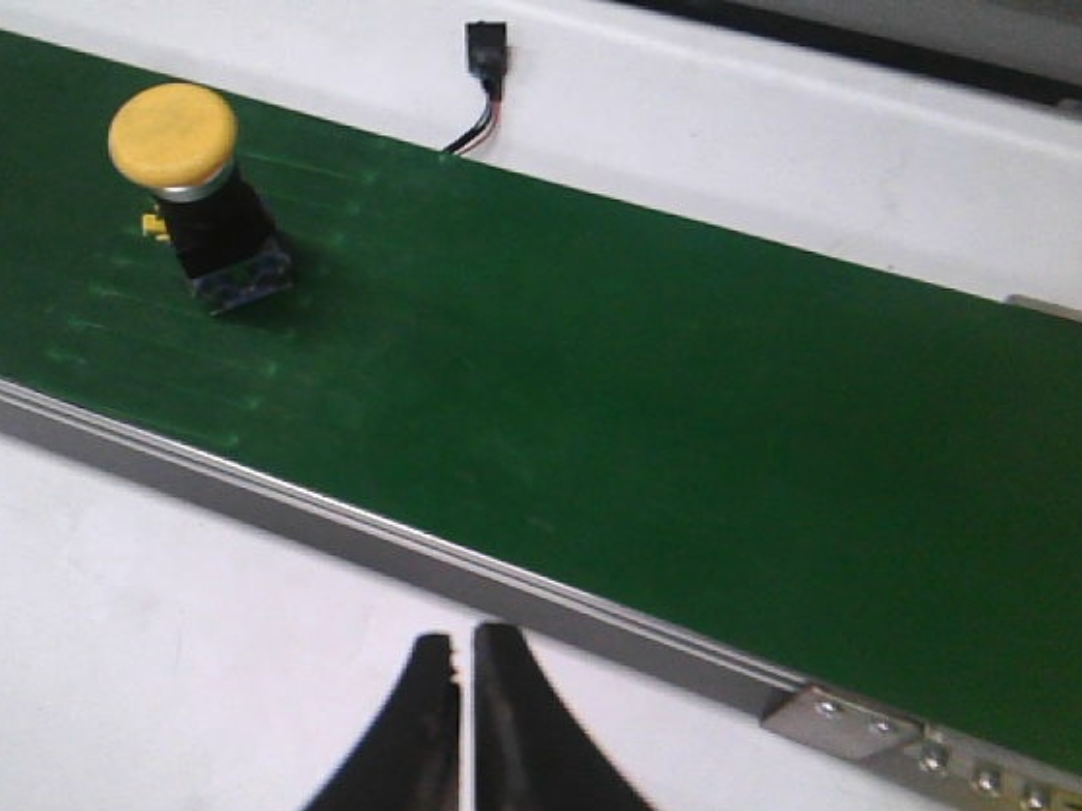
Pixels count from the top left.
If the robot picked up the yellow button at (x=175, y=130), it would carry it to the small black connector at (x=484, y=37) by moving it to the right in the frame.
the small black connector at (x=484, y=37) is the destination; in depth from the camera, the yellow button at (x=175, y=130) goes farther
